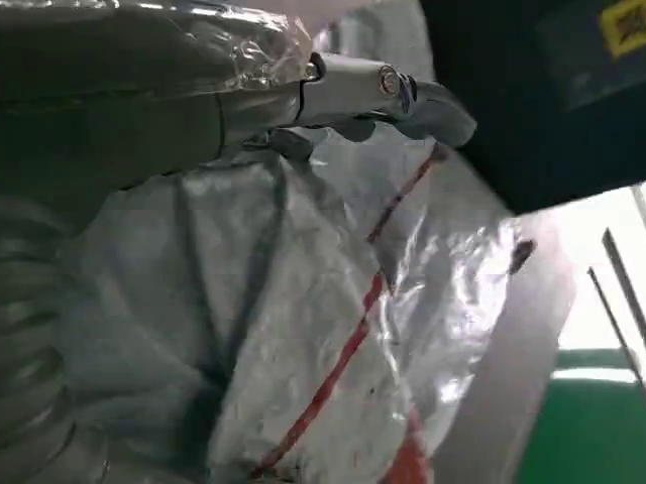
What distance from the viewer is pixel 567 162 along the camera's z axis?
232 millimetres

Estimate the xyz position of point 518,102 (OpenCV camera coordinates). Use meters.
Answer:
(0.111, -0.079, 0.236)

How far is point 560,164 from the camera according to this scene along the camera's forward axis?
0.235 meters

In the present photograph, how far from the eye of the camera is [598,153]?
0.220 m

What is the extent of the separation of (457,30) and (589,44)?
72 millimetres

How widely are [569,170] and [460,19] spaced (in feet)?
0.347

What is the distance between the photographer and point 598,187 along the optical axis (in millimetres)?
227

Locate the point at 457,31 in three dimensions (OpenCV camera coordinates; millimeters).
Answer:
(77, -121, 241)

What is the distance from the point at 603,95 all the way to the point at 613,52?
20 millimetres

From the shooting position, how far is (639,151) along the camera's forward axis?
0.207 meters

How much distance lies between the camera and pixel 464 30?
0.239 metres

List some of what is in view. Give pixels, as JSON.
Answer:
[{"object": "parcel", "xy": [308, 334]}]

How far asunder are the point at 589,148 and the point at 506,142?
0.046 m

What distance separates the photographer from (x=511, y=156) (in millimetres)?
252

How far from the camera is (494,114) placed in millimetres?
248
